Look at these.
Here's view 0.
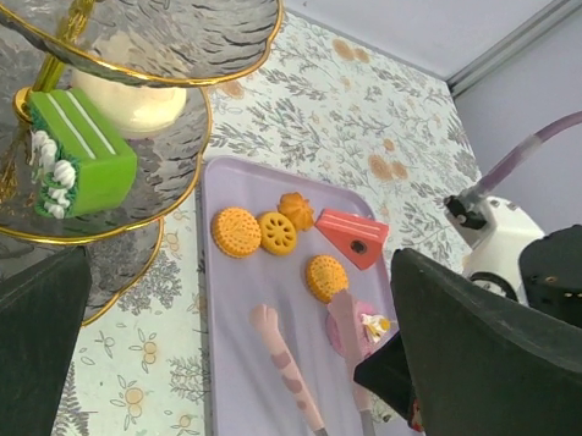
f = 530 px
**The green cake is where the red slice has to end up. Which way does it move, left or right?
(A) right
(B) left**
B

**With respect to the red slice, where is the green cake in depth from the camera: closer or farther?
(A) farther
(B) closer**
B

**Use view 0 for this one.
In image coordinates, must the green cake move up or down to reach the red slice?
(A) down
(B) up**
A

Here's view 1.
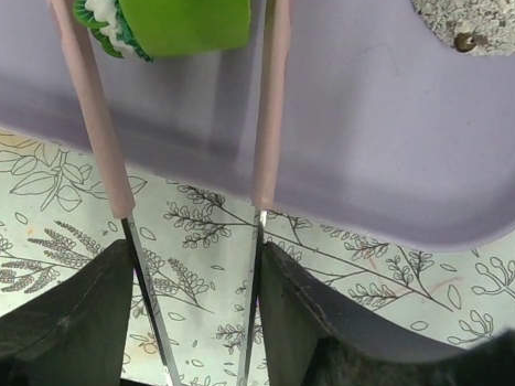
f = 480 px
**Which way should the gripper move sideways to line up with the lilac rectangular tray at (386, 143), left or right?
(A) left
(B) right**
B

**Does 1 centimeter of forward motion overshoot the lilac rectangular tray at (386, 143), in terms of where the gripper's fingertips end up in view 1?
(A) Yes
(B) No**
B

